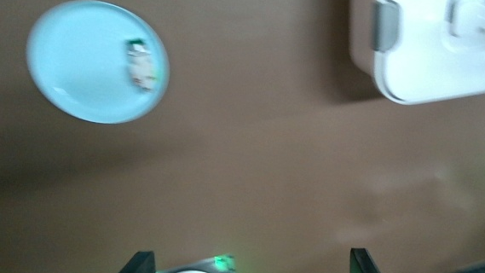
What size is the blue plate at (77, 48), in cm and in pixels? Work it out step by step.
Actual span ≈ 18.2 cm
Edges: (79, 117), (116, 6)
Span in the image = √((116 − 79)² + (117 − 6)²) = 117 px
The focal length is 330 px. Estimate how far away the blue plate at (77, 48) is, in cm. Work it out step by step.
Depth = focal length × actual span ÷ span in the image = 330 × 18.2 ÷ 117 = 51.3 cm
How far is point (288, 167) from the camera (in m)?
0.67
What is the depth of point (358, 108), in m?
0.66
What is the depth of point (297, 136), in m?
0.65
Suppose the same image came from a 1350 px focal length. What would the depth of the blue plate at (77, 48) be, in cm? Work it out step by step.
Depth = focal length × actual span ÷ span in the image = 1350 × 18.2 ÷ 117 = 210.0 cm
